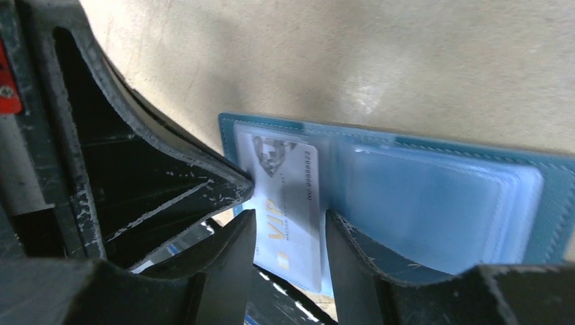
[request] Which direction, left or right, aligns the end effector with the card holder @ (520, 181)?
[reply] Right
